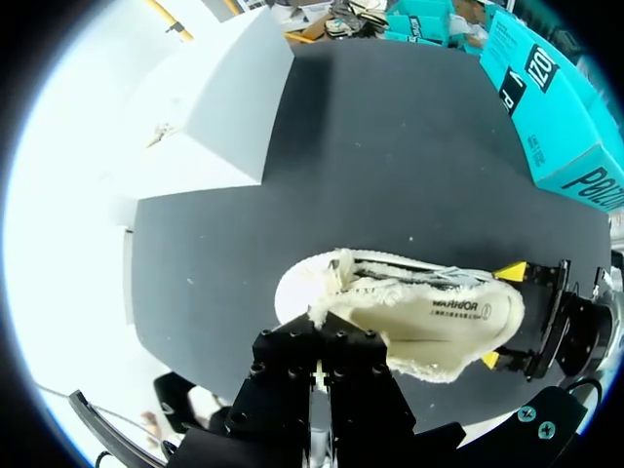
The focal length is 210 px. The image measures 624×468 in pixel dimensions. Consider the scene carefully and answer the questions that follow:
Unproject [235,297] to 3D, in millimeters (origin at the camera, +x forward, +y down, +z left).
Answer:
(255, 79, 112)

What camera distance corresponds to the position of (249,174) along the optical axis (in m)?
0.231

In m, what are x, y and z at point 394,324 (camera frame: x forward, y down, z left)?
(0.168, 0.077, -0.070)

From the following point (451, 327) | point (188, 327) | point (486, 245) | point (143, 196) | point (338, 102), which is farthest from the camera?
point (143, 196)

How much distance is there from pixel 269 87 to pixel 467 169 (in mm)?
291

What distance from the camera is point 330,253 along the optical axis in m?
0.208

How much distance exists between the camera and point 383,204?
0.222 metres

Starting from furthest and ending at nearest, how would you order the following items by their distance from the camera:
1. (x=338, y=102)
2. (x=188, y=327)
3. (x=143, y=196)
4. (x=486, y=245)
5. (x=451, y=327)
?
(x=143, y=196) > (x=188, y=327) > (x=338, y=102) > (x=486, y=245) > (x=451, y=327)

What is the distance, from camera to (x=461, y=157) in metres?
0.200

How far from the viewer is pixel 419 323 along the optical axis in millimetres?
159

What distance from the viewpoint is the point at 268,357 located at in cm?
7.3

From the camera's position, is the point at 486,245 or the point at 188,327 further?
the point at 188,327

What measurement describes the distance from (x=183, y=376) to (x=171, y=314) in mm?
137

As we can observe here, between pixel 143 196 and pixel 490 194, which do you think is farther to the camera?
pixel 143 196

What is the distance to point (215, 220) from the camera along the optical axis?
275mm

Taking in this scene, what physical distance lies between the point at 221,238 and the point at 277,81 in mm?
258

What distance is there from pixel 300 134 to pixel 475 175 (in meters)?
0.239

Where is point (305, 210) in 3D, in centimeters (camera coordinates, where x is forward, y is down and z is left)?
(24.3, -3.5, 1.5)

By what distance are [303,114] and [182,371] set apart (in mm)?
506

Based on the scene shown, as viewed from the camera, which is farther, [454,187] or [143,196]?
[143,196]

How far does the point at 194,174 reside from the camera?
21.6 centimetres

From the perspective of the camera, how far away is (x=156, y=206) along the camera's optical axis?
324 mm

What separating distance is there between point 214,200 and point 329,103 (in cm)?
22.2
